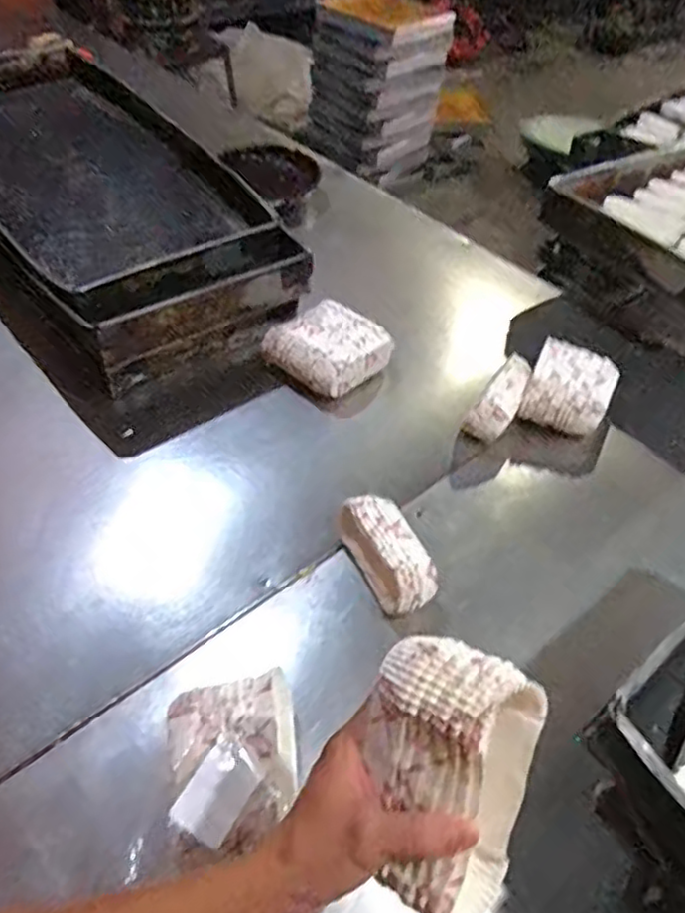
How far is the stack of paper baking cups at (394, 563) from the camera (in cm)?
76.4
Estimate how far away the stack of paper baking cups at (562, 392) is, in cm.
98.2
